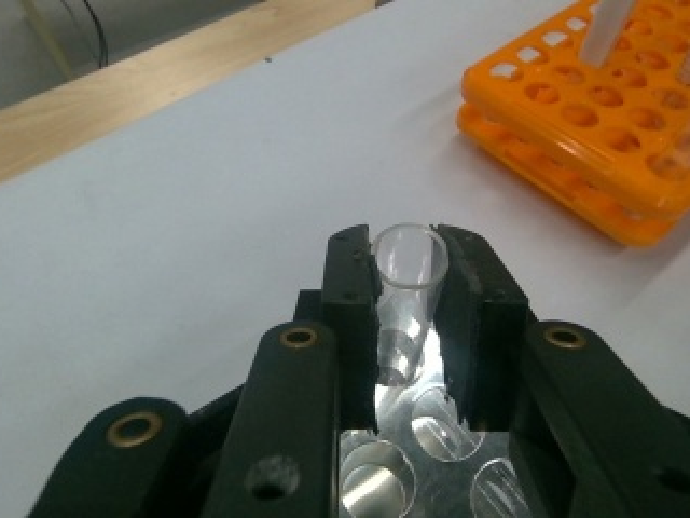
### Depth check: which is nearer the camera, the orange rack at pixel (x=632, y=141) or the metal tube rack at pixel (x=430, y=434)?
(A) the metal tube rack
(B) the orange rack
(A)

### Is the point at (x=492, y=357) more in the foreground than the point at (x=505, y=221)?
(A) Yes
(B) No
(A)

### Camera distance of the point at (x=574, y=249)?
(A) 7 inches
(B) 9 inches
(B)

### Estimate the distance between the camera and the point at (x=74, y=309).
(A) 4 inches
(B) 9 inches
(B)

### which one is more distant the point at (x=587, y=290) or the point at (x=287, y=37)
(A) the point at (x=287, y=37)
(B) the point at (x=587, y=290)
(A)

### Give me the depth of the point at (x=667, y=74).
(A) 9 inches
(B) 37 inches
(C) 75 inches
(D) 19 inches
(A)

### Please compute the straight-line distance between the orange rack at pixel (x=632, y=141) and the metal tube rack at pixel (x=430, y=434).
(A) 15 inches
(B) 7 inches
(B)

